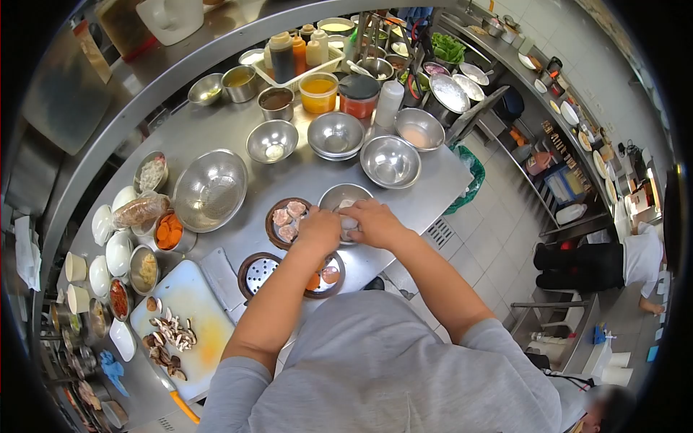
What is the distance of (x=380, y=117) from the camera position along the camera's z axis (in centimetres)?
69.3

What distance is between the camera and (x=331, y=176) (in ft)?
2.20

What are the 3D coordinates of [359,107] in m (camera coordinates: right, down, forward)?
(0.059, -0.378, 0.686)

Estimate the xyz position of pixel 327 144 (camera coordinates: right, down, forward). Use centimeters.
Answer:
(-4.4, -23.2, 65.7)

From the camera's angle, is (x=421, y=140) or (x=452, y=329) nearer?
(x=452, y=329)

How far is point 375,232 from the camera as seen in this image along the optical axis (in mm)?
433

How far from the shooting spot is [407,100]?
741mm

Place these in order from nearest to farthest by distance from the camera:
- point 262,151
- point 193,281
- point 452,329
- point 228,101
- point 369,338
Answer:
1. point 369,338
2. point 452,329
3. point 193,281
4. point 262,151
5. point 228,101

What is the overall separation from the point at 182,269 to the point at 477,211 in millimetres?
1904

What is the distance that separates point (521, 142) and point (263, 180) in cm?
229.2

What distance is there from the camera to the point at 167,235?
1.611 feet

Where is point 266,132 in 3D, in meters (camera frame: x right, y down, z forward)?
(-0.228, -0.261, 0.608)

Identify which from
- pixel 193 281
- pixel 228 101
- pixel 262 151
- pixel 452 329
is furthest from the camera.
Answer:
pixel 228 101

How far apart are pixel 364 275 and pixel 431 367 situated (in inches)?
14.40

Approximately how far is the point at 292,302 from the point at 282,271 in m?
0.05

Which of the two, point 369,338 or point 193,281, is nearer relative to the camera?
point 369,338

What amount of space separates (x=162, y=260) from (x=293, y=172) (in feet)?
1.78

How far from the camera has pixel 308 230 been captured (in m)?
0.42

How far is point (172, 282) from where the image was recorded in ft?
1.65

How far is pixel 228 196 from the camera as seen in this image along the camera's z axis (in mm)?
580

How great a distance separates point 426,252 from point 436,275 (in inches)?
1.95

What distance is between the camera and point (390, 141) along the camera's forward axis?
62.0cm
